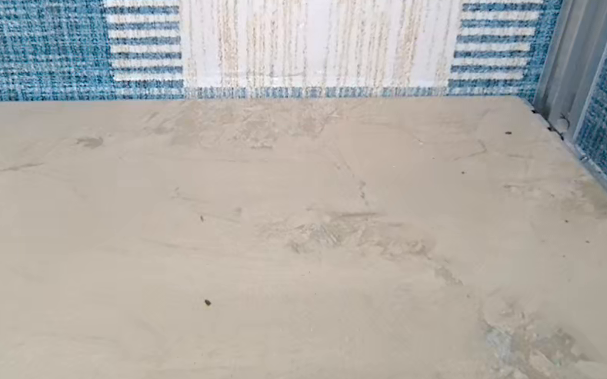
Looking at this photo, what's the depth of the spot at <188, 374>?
248 mm
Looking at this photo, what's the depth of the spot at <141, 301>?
278 mm
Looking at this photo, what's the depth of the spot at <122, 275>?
290 mm
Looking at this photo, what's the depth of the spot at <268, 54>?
487 mm
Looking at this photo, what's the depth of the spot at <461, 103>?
479 mm
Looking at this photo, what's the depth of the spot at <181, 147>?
396 mm
